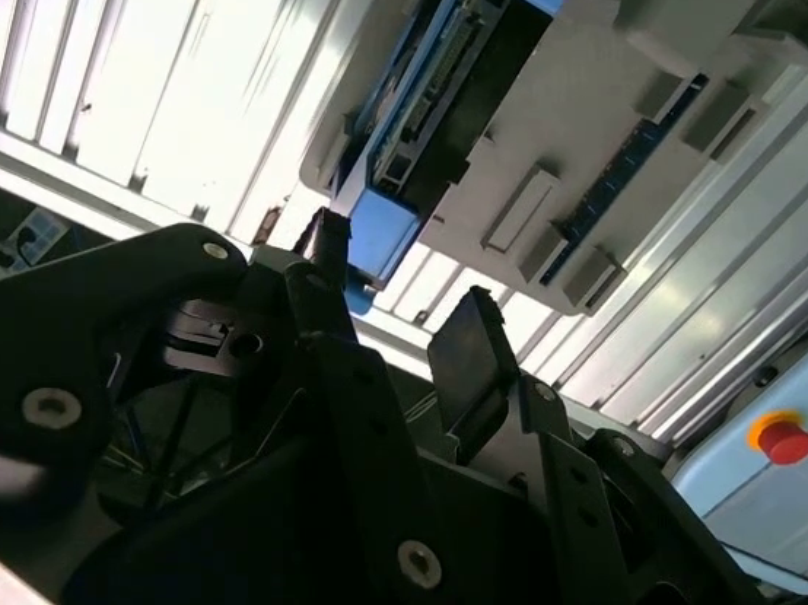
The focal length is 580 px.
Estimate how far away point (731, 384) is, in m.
0.429
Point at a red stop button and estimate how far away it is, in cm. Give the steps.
Location: (783, 440)
Opposite edges: (769, 458), (800, 427)
Span in the image = sqrt((800 - 769)^2 + (458 - 427)^2) = 44 px
True span: about 2.8 cm
Distance from the camera = focal length * true span / span in the image = 580 * 2.8 / 44 = 36.9 cm
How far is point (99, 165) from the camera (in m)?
0.339
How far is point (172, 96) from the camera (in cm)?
32.0
